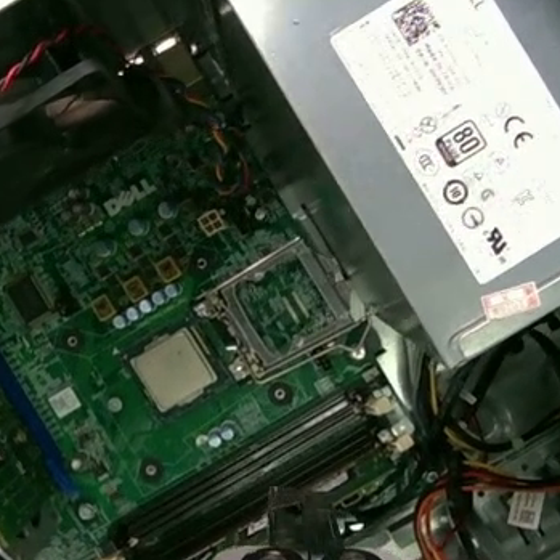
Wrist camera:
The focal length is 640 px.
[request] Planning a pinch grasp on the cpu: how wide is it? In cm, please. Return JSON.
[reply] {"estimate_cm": 3.3}
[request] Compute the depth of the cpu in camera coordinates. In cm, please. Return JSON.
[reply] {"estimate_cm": 31.0}
